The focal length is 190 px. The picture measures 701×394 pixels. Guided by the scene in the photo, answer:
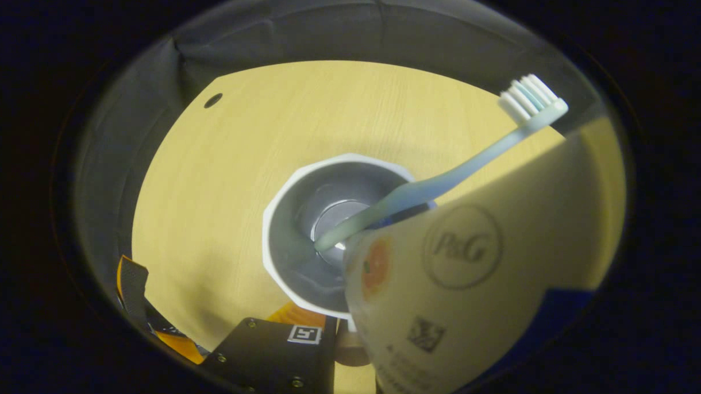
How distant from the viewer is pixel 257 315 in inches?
7.35

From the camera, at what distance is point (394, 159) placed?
0.777ft

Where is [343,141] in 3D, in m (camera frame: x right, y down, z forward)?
(-0.009, -0.090, 0.250)

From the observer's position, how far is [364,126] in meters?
0.256

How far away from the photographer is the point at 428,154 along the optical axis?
23.7 centimetres

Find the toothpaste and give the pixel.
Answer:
[466,287]

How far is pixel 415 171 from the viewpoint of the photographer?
9.09 inches

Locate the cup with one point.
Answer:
(305, 241)

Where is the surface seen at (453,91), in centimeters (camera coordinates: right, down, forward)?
(21.1, -25.1, 27.7)

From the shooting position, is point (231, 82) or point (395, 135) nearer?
point (395, 135)

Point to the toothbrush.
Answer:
[443, 178]

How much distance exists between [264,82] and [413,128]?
36.0 centimetres

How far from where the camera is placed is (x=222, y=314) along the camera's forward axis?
18.7 cm

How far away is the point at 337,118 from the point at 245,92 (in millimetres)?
272

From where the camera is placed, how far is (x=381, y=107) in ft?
0.872

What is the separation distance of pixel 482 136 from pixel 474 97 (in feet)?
0.438

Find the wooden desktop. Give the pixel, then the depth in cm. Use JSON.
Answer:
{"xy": [260, 138], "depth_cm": 26.3}

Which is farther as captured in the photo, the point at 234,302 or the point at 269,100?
the point at 269,100

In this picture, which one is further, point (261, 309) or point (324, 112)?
point (324, 112)

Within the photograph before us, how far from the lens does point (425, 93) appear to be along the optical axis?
0.901ft

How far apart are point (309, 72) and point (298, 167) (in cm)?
28.2
